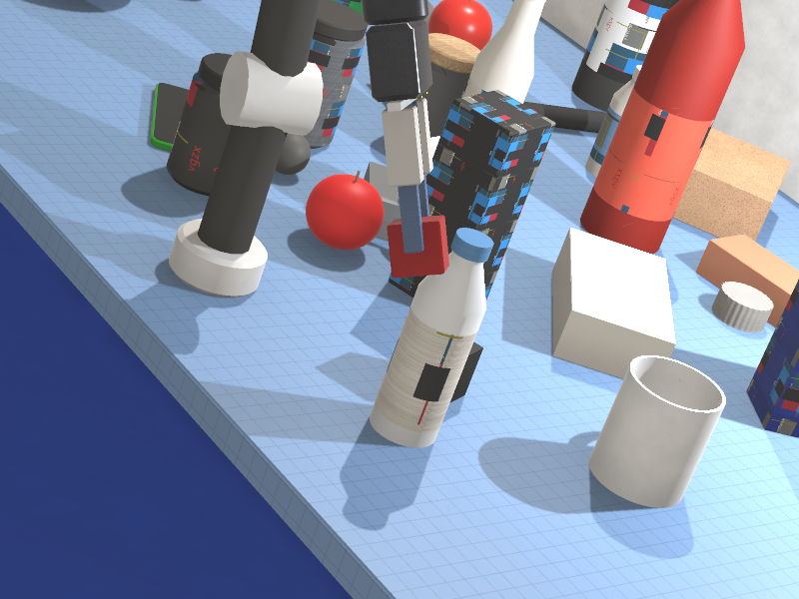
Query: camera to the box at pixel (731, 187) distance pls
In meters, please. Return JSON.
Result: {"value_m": 2.19}
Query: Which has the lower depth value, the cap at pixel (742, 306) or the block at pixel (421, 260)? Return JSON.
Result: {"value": "block"}
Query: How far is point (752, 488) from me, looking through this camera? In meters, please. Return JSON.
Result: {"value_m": 1.73}
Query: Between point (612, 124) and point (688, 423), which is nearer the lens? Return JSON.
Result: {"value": "point (688, 423)"}
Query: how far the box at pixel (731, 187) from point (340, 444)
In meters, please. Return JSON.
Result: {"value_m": 0.77}
